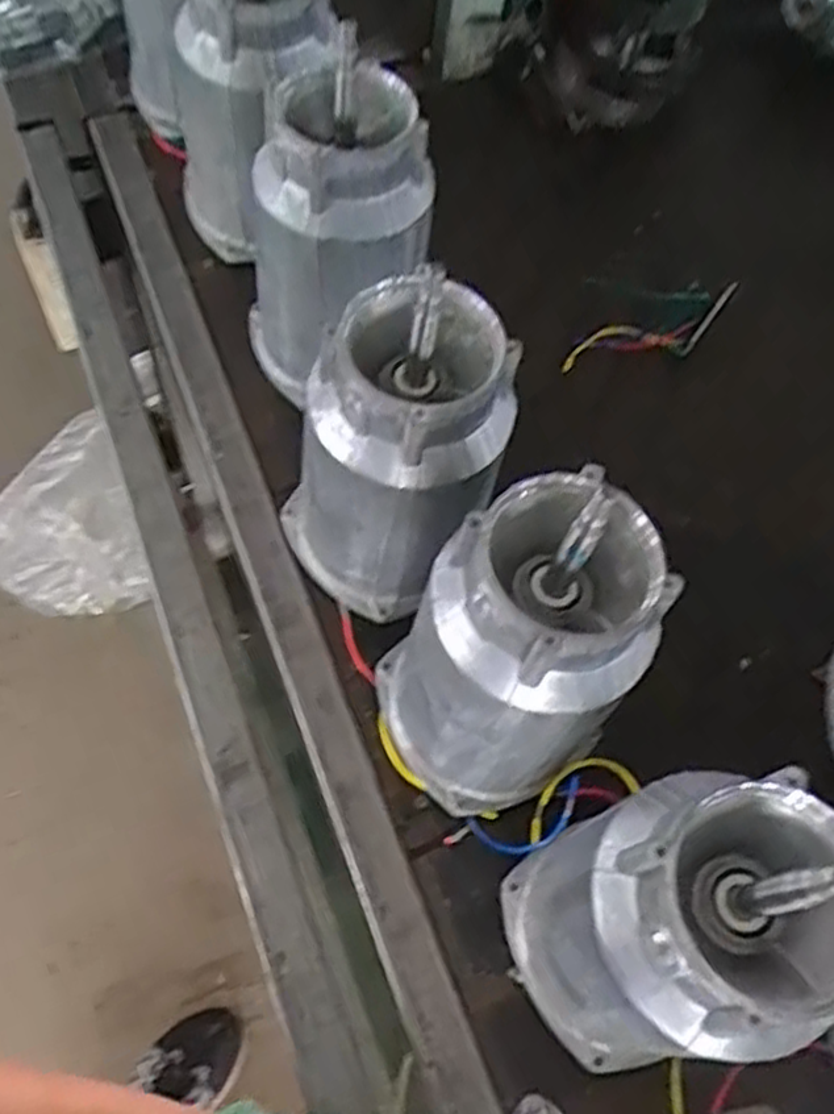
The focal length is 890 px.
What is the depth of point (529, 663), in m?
0.441
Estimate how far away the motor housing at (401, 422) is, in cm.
54.9
